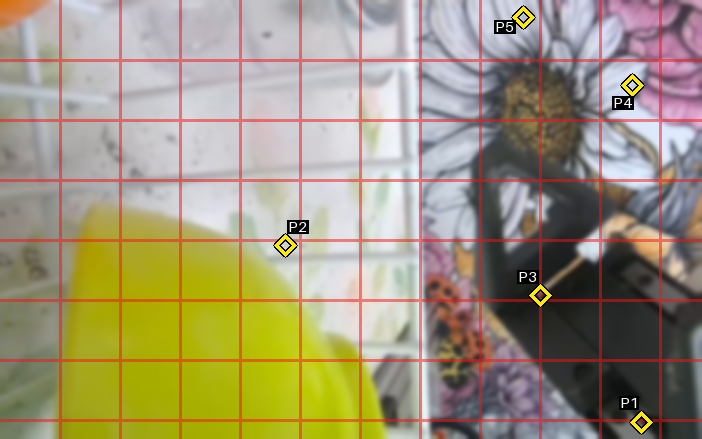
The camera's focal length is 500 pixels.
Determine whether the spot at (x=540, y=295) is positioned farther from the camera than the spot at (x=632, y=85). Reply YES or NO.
NO.
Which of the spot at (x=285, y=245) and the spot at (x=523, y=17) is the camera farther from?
spot at (x=523, y=17)
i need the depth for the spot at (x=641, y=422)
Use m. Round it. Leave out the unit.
0.20
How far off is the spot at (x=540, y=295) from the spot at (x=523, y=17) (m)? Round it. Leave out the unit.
0.43
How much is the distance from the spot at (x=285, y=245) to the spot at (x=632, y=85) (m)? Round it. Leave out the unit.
0.44
